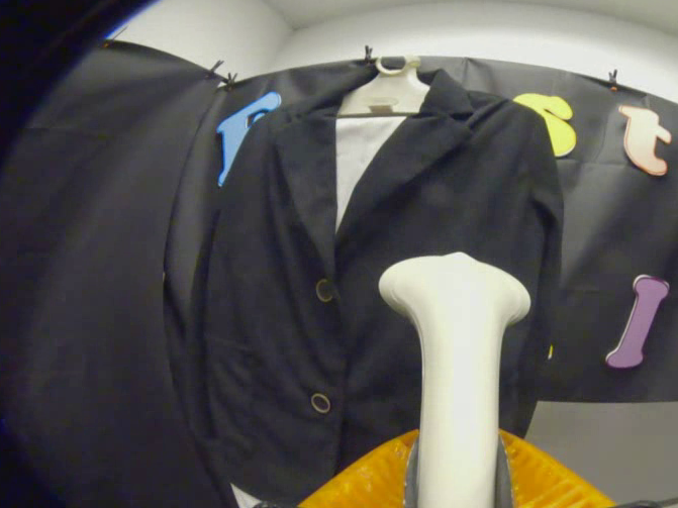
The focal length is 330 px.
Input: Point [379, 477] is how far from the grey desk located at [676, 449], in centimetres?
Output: around 43.2 cm
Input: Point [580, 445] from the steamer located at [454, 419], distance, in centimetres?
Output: around 33.5 cm
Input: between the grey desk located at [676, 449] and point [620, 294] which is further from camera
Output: point [620, 294]
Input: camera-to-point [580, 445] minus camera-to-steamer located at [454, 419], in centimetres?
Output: around 14.4 cm
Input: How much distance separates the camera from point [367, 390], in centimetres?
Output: around 28.0 cm
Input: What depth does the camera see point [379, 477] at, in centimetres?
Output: around 8.5 cm
